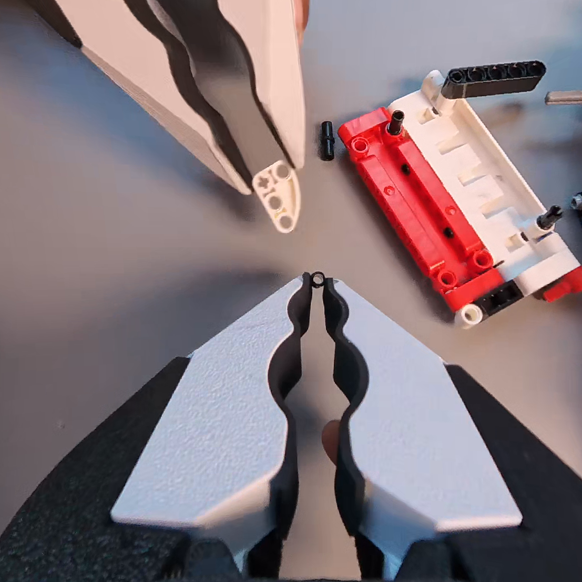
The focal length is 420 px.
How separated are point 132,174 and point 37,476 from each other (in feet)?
0.454

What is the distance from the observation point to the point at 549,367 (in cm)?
15.1

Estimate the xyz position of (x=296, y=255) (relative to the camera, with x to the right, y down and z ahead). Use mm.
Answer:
(4, -14, 182)

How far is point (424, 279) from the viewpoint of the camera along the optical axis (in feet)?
0.552

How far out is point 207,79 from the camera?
21.0cm

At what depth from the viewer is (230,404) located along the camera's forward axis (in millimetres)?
84

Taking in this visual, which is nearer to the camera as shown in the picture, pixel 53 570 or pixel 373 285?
pixel 53 570

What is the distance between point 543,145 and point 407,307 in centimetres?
8.7

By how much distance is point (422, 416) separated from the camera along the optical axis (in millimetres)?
78

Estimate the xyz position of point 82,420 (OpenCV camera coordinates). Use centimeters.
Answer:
(-8.8, 5.6, 18.4)

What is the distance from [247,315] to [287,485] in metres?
0.050

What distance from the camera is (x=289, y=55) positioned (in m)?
0.136

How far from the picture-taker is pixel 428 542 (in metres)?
0.056

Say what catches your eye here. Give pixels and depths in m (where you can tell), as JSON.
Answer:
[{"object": "tiny black pin", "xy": [315, 279]}, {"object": "spare black pin", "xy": [327, 141], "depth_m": 0.185}]

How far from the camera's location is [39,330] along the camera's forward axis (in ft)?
0.650

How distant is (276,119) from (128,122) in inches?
4.14
